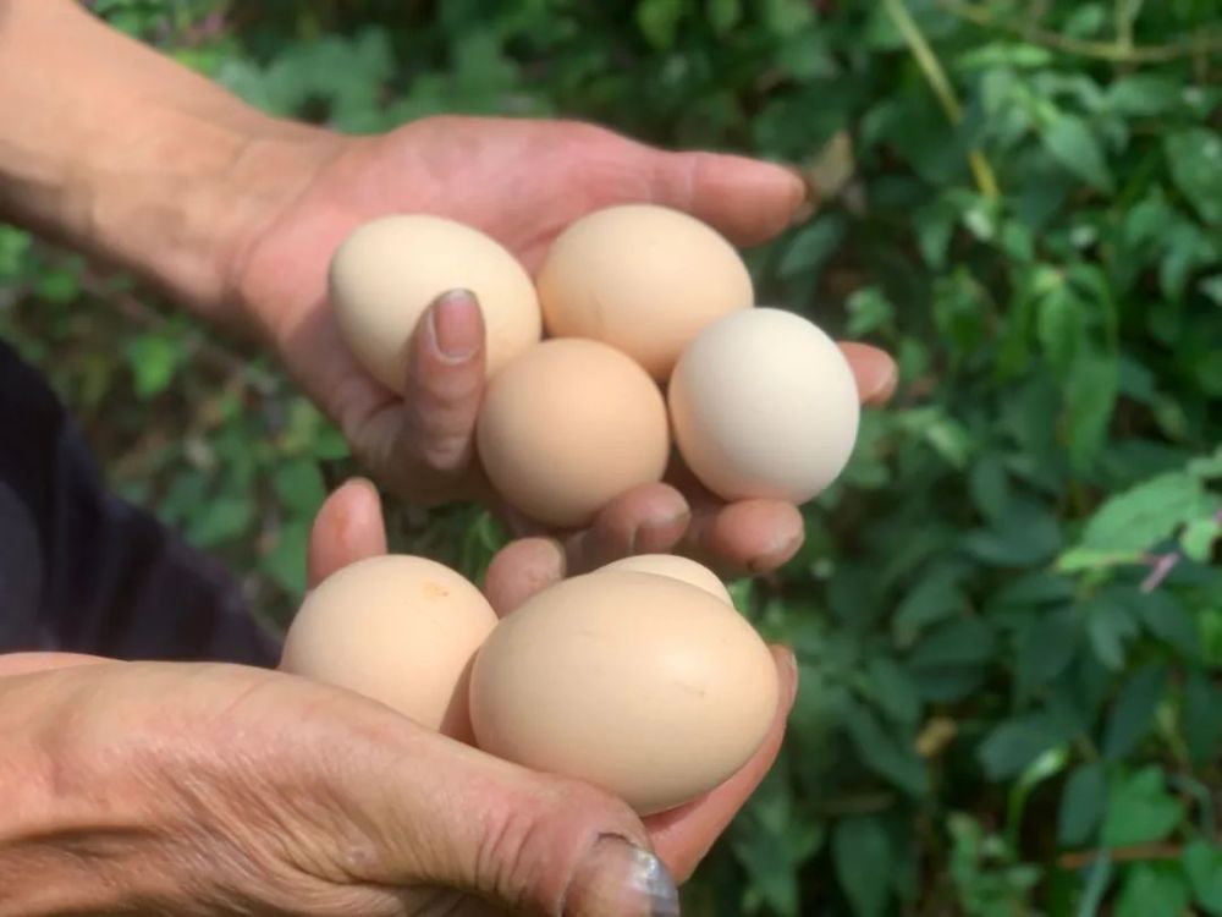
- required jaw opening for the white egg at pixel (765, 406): 4.3 cm
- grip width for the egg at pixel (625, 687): 4.0 cm
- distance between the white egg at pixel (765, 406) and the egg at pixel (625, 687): 9.7 cm
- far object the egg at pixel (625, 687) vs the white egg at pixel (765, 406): the white egg
